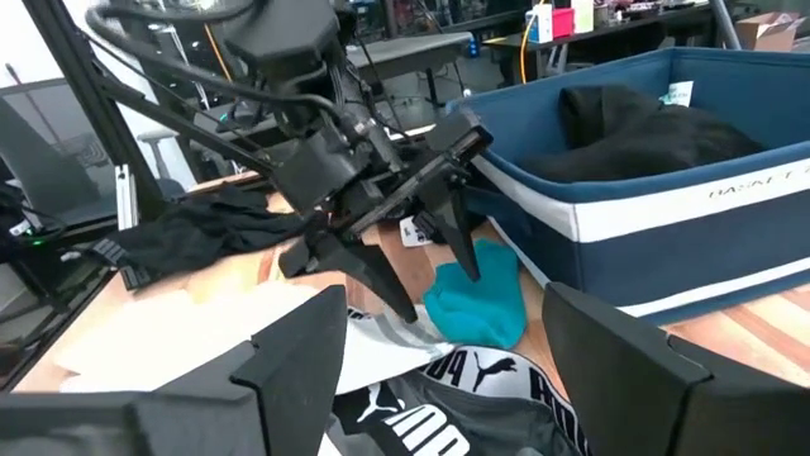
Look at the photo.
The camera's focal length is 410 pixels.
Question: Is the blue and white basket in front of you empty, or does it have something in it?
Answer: It has dark fabric in it.

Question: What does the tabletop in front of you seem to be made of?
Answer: Light-coloured wood

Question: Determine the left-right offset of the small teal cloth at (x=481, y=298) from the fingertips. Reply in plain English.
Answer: That's 4.5 cm right.

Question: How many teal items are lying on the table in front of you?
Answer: There is one teal item on the table.

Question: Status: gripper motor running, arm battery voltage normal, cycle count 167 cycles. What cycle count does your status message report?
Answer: The status message reports 167 cycles.

